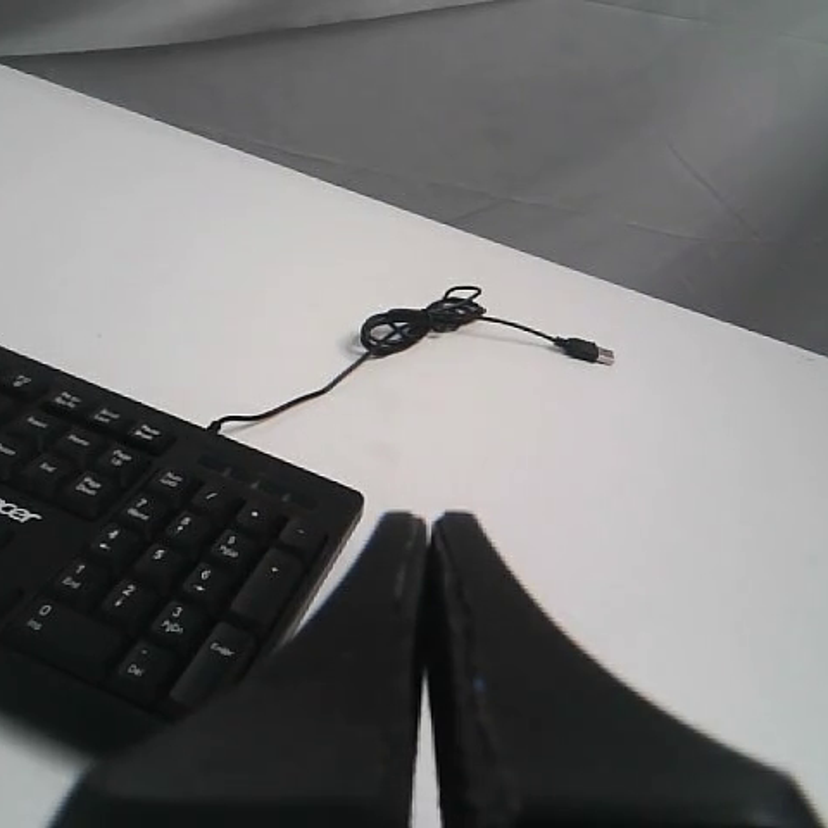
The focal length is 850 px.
Is the keyboard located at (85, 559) on the left or right of the gripper as seen in the photo? Answer: Left.
How far off is the keyboard from whoever took this picture (mm)? Answer: 304 millimeters.
